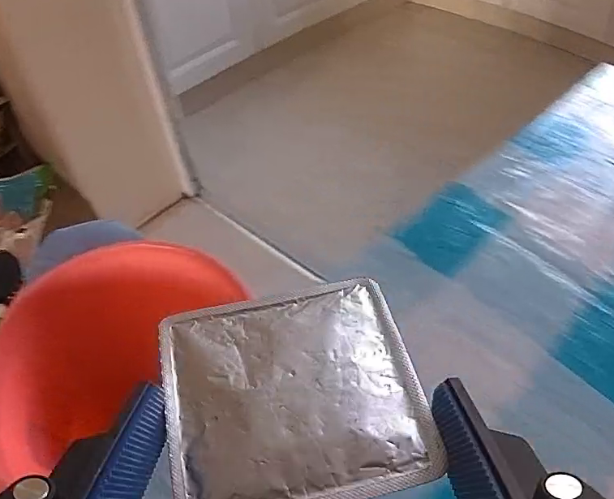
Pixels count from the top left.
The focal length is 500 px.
Query: For the log: distance between the surface at (444, 398) and the red basin at pixel (73, 341)? Use millimetres. Use a full sentence.
Result: The distance of the surface at (444, 398) from the red basin at pixel (73, 341) is about 356 mm.
Query: Identify the one closer to the camera: the red basin at pixel (73, 341) or the flat silver foil packet at pixel (285, 454). Use a full sentence.
Result: Looking at the red basin at pixel (73, 341) and the flat silver foil packet at pixel (285, 454), what sits nearer the lens is the flat silver foil packet.
Query: closer to camera: the surface at (241, 25) or the surface at (242, 203)? Use a full sentence.
Result: Of the surface at (241, 25) and the surface at (242, 203), the shallower in depth is the surface at (242, 203).
